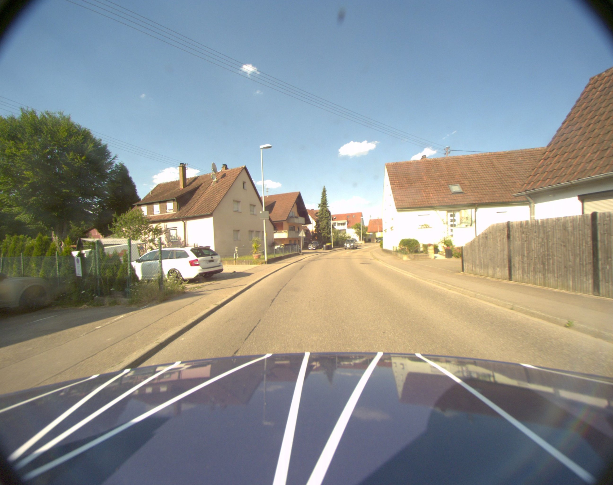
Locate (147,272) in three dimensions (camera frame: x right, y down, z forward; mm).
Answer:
(-6227, 1076, 8359)

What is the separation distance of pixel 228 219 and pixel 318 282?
13205mm

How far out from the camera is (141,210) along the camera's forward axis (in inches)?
875

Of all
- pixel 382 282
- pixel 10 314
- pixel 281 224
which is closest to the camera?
pixel 10 314

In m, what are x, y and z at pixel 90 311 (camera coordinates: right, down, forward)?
(-6.32, 1.93, 6.27)

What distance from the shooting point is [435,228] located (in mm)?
19215

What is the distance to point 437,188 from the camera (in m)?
20.4

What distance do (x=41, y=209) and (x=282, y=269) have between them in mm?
30302

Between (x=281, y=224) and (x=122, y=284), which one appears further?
(x=281, y=224)

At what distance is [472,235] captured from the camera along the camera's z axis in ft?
57.3

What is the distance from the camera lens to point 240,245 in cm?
2128

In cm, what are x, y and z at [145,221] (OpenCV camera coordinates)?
(-1322, -194, 1750)

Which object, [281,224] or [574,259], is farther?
[281,224]

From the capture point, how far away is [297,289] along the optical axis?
7.66 metres

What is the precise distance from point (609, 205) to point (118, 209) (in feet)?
147

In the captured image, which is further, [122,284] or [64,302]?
[64,302]

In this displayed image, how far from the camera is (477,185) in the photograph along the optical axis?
1964 cm

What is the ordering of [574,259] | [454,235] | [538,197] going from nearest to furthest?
[574,259], [538,197], [454,235]

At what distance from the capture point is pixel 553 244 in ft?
17.7

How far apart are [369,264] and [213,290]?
12865mm

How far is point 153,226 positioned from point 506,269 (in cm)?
2598

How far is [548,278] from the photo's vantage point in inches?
219

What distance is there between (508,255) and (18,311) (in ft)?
46.6
